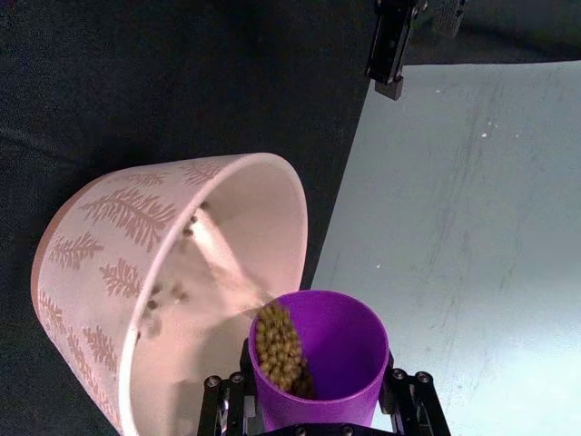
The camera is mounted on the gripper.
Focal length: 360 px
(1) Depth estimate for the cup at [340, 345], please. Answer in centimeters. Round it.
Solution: That's 16 cm.
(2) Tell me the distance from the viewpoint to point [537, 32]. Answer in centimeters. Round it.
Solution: Somewhere near 64 cm.
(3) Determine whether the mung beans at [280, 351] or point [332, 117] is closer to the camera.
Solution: the mung beans at [280, 351]
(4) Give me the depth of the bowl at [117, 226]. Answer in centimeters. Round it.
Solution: That's 12 cm.
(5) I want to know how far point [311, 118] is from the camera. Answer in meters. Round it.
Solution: The camera is 0.37 m from point [311, 118].
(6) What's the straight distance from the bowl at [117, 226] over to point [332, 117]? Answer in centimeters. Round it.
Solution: roughly 35 cm
